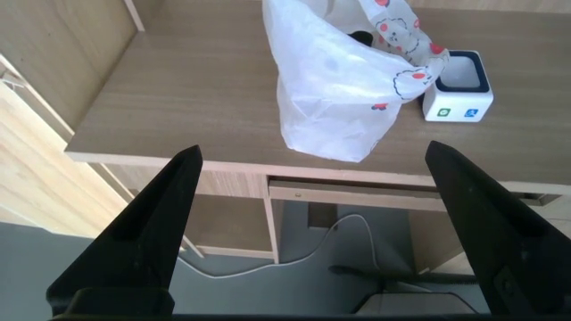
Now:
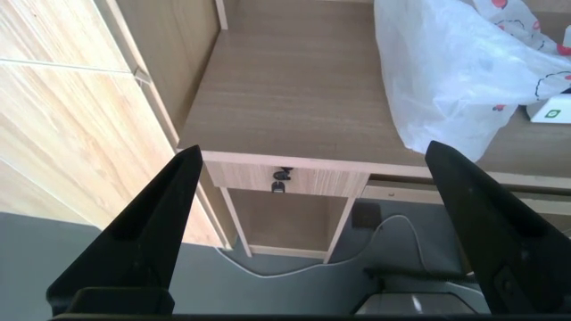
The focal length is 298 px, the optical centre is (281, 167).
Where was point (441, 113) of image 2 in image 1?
[301, 113]
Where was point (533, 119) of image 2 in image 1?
[427, 118]
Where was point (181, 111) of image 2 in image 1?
[81, 112]
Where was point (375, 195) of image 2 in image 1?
[282, 196]
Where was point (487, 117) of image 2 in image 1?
[362, 116]
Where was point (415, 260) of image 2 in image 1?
[367, 260]
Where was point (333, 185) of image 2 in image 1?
[236, 187]
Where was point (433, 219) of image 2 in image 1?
[389, 219]
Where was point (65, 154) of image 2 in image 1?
out of view
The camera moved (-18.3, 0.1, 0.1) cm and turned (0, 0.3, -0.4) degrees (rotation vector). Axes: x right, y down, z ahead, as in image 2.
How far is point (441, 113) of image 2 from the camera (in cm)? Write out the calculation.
Match in image 1: (301, 113)
Lens distortion: small
Corrected for the turn = (301, 113) rotated by (0, -0.3, 0.4) degrees = (300, 113)
Disparity in x = 300 - 441 = -141 px
Pixels from centre = 300 - 281 = 19 px
Depth = (focal length · move right - pixels from centre · move ahead) / disparity = (298 · (-18.3) - 19 · 0.1) / (-141) = (-5453.4 - 1.9) / (-141) = -5455.3 / (-141) = 38.7 cm
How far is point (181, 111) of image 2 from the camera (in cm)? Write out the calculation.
Match in image 1: (81, 112)
Lens distortion: small
Corrected for the turn = (81, 112) rotated by (0, -0.3, 0.4) degrees = (79, 110)
Disparity in x = 79 - 181 = -102 px
Pixels from centre = 79 - 281 = -202 px
Depth = (focal length · move right - pixels from centre · move ahead) / disparity = (298 · (-18.3) - (-202) · 0.1) / (-102) = (-5453.4 - (-20.2)) / (-102) = -5433.2 / (-102) = 53.3 cm
